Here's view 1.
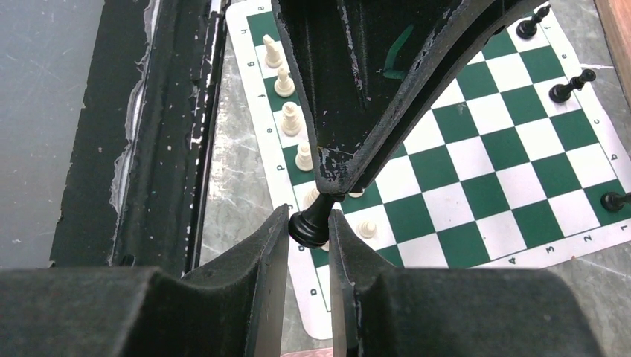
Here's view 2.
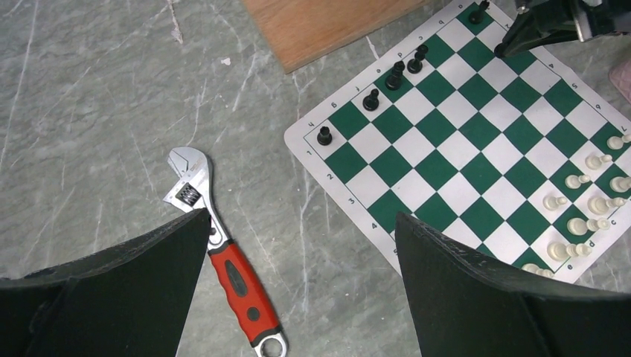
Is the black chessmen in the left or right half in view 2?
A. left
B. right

B

